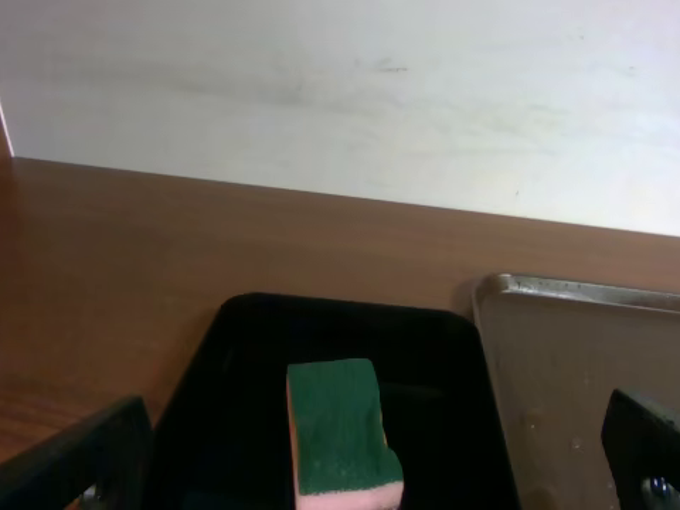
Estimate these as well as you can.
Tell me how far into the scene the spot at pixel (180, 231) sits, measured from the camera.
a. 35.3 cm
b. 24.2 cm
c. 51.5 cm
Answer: c
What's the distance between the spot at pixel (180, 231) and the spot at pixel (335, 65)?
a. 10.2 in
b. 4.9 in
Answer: a
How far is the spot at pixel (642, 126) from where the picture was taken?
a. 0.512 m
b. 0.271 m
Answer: a
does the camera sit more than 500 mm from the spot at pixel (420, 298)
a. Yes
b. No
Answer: b
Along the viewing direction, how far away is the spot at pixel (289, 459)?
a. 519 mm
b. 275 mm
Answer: b
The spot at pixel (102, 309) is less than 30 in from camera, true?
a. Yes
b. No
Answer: a
